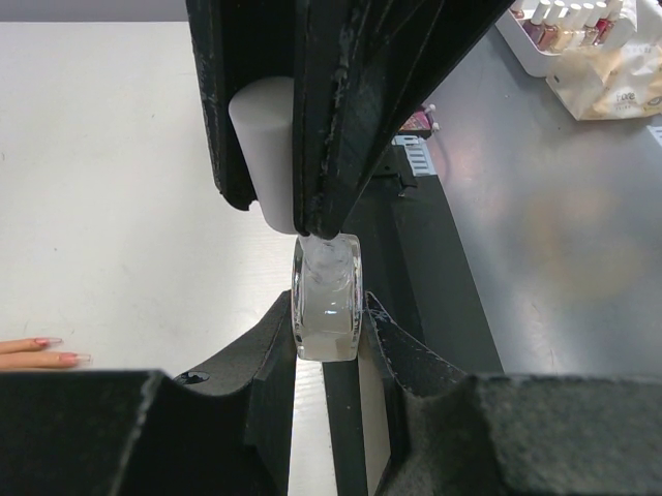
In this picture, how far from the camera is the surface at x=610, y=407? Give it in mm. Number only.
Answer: 33
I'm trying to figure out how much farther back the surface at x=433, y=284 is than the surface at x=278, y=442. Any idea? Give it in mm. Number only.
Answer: 327
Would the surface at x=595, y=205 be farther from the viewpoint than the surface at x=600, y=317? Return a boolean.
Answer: true
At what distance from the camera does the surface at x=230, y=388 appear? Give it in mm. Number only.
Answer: 68
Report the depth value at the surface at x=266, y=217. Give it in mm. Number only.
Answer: 93
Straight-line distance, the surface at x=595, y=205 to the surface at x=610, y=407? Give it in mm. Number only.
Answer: 560
